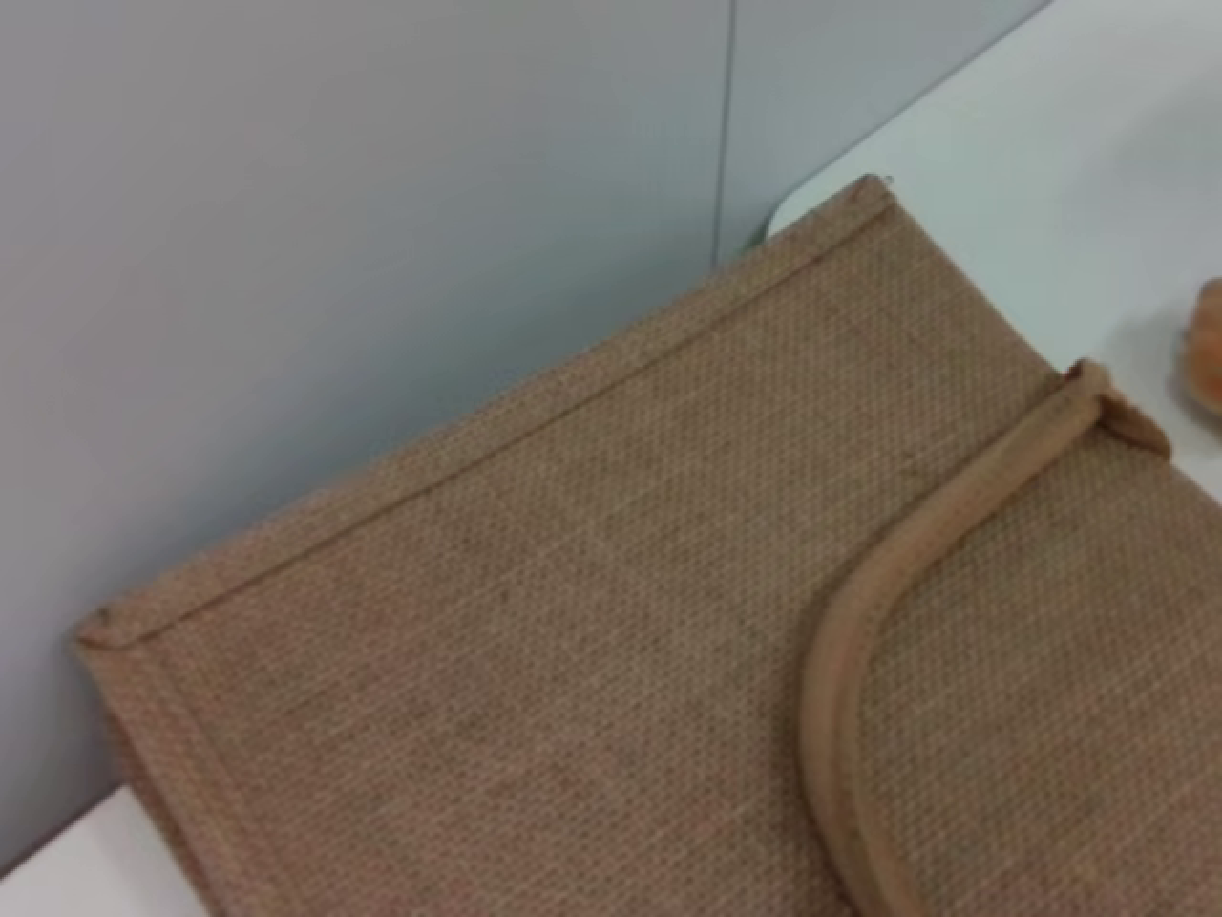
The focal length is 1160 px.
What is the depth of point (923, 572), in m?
0.285
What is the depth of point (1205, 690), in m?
0.273
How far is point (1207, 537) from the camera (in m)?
0.295
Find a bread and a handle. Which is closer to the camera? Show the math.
Bread: at (1211, 344), depth ≈ 34.1 cm
Handle: at (848, 667), depth ≈ 26.2 cm
Comparison: 26.2 < 34.1
Closer: handle
